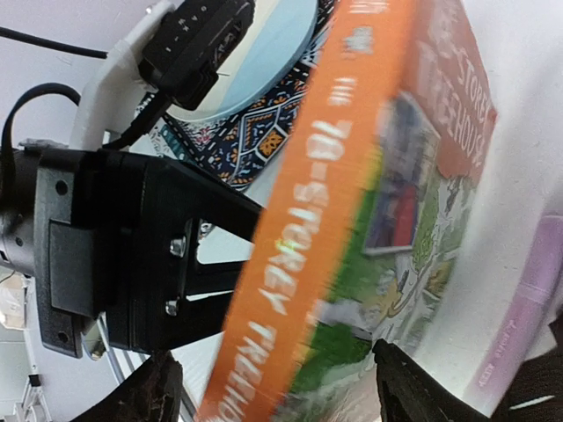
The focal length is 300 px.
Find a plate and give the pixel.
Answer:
[265,53]

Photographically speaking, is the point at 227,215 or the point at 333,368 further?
the point at 227,215

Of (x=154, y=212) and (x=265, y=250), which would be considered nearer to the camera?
(x=265, y=250)

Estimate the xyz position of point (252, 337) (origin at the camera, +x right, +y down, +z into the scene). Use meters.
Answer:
(-0.009, 0.033, 0.073)

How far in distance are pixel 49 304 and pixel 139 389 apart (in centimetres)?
6.1

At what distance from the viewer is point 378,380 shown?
0.282ft

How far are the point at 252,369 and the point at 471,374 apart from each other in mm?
170

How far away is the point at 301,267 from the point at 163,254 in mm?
77

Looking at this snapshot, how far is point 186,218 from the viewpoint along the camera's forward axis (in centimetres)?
12.1

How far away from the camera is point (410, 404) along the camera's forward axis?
6.1cm

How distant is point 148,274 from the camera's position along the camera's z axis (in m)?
0.120

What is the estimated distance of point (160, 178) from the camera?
11.6cm

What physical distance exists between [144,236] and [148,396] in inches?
2.66

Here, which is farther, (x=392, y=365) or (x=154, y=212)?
(x=154, y=212)

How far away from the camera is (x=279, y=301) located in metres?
0.071

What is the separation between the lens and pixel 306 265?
0.226 ft

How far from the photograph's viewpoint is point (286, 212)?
7.3cm

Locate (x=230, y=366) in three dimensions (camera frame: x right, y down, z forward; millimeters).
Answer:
(-16, 44, 75)
